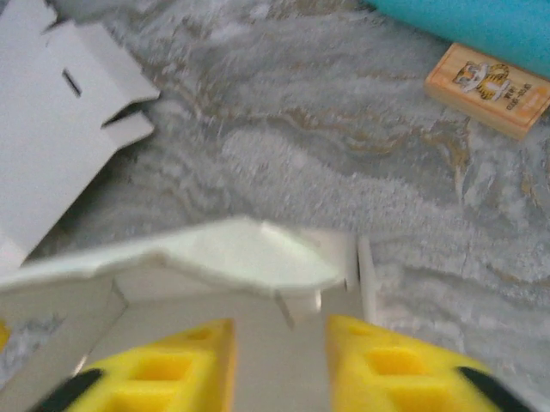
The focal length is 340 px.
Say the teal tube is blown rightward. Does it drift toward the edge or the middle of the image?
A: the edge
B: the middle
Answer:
A
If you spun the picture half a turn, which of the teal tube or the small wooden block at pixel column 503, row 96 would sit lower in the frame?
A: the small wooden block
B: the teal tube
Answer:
B
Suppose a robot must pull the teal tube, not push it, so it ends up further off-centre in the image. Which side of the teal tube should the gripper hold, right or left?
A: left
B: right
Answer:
B
